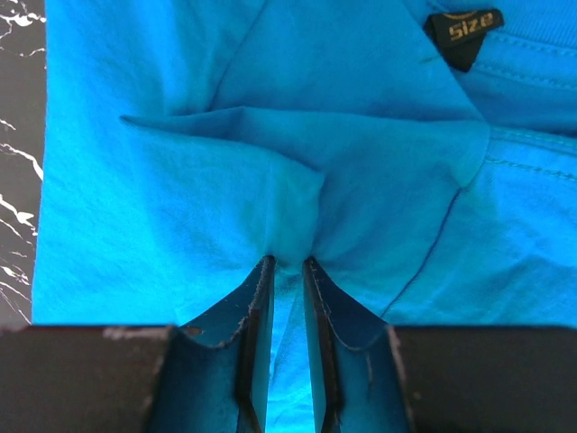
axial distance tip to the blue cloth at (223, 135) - 0.03 m.
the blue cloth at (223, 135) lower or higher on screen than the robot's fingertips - Higher.
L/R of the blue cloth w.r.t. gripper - Left.
